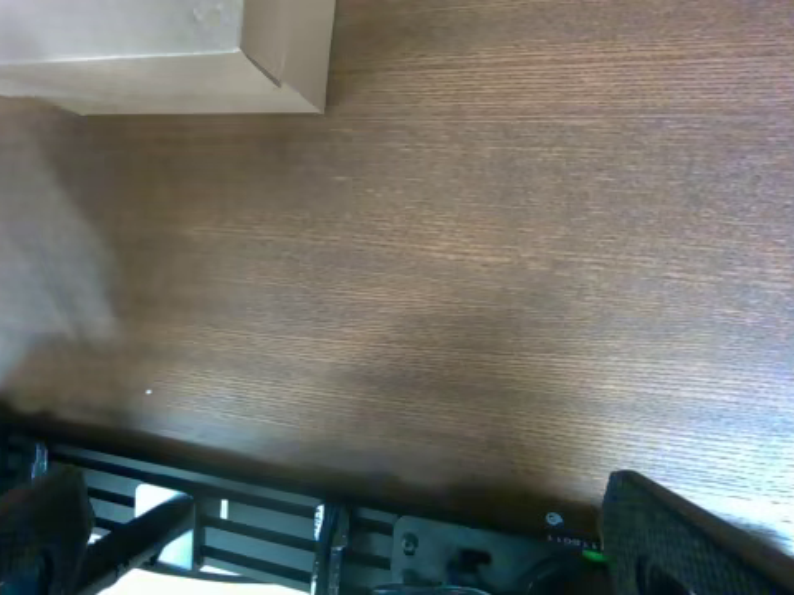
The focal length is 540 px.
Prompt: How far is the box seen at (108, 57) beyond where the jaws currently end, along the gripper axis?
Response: 210 mm

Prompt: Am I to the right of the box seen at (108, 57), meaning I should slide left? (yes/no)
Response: yes

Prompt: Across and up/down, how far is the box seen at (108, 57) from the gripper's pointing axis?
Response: left: 117 mm, up: 69 mm

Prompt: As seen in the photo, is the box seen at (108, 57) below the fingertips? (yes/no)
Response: no

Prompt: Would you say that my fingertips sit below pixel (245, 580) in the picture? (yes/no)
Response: no

